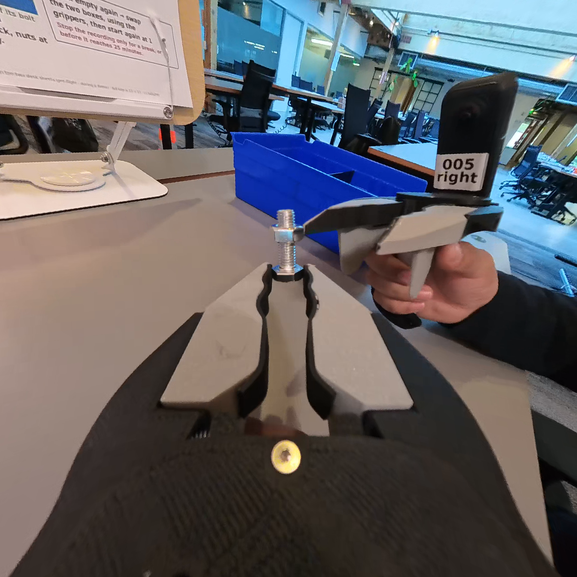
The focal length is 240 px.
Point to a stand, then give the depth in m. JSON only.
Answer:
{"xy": [135, 110], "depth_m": 0.282}

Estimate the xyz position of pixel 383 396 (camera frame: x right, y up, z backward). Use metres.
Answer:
(0.026, -0.029, -0.066)

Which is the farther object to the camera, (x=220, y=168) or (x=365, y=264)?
(x=220, y=168)

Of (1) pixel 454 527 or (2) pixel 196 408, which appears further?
(2) pixel 196 408

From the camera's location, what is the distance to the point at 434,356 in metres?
0.257

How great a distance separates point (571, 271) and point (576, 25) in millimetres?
4638

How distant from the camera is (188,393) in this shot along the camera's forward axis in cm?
6.6

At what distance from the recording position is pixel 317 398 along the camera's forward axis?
0.074m

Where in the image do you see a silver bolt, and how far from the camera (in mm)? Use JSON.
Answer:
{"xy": [286, 249], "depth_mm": 128}

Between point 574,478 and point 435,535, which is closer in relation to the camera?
point 435,535

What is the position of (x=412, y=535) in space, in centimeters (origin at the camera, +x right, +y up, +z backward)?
(2.1, -4.1, -4.0)

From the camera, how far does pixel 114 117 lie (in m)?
0.280

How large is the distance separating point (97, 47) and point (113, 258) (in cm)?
21.6

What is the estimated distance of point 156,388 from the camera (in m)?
0.067

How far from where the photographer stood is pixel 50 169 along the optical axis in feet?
1.196

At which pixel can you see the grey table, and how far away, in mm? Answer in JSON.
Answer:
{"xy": [93, 296], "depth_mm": 220}

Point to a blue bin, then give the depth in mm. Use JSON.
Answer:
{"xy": [312, 187], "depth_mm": 342}

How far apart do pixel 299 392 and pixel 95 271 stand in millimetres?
232

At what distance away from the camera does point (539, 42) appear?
15.690 ft

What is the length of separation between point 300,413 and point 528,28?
7.661 meters

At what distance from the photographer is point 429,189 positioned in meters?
1.553
